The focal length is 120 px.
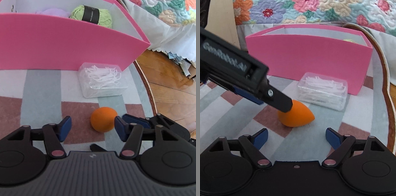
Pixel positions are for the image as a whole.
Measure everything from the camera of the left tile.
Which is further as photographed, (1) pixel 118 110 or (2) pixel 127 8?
(2) pixel 127 8

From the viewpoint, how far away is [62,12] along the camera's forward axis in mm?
239

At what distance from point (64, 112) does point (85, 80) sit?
0.064 metres

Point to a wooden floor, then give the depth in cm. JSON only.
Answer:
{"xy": [175, 91], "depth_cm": 44.1}

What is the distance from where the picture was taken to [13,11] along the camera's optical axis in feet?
0.603

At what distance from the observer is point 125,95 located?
26.3 centimetres

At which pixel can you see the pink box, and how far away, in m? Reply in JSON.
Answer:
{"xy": [59, 46], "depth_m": 0.156}

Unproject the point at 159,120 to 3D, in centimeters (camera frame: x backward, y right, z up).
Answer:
(-19.4, 11.2, -4.2)

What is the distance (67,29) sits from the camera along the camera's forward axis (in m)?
0.132

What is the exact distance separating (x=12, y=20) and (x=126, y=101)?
249 millimetres

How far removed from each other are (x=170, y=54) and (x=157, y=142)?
0.641m

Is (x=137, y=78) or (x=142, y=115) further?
(x=137, y=78)

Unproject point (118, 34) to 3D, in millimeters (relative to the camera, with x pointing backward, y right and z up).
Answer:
(-163, 32, 96)

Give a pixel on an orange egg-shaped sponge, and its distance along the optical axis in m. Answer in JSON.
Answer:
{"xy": [103, 121], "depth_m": 0.171}

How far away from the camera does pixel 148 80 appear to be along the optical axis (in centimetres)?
35.2

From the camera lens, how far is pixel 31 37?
0.405 feet

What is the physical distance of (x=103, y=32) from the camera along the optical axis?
0.499 ft

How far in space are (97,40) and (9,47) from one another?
0.433 feet

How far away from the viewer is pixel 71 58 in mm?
189

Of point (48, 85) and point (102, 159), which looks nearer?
point (102, 159)
